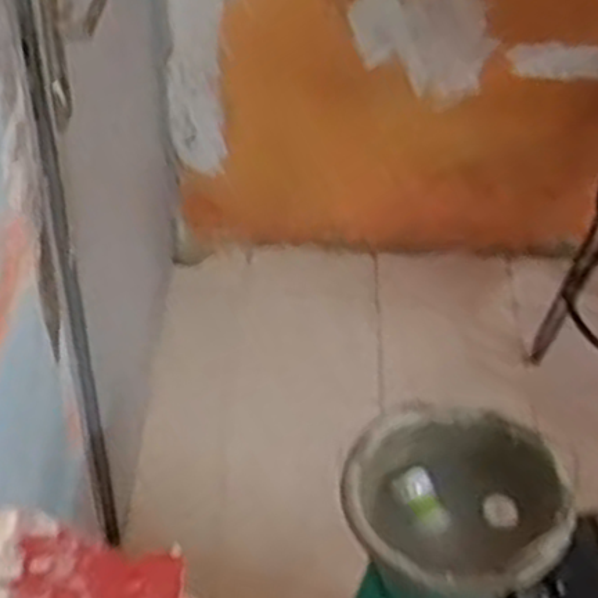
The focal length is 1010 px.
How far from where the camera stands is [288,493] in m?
1.925

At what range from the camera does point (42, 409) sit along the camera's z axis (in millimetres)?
1309

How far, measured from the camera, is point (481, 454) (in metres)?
1.307

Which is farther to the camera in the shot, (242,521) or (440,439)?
(242,521)

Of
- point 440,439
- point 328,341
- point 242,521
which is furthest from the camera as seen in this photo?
point 328,341

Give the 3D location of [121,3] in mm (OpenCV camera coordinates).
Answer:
(-327, -546, 1810)

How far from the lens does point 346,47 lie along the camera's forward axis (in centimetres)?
226.2

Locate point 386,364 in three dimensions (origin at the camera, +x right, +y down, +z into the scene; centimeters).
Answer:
(18.7, 14.0, 228.0)

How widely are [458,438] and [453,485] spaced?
6.5 cm

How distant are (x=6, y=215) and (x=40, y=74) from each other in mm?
186

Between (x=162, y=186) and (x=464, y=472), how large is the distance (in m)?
1.147

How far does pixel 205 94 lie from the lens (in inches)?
88.25

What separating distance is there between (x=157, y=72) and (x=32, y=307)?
0.987 meters

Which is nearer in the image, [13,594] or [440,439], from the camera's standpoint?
[13,594]

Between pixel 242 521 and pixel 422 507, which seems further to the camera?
pixel 242 521

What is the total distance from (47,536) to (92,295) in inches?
61.03

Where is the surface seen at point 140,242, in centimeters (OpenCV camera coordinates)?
(-34.3, -12.1, 216.8)

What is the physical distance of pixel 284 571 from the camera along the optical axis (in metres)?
1.944

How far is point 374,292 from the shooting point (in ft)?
7.943

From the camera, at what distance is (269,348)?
2.265 meters

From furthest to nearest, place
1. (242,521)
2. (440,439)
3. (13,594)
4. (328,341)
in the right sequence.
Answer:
(328,341)
(242,521)
(440,439)
(13,594)

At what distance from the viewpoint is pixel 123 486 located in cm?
199.7

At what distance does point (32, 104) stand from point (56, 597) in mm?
811
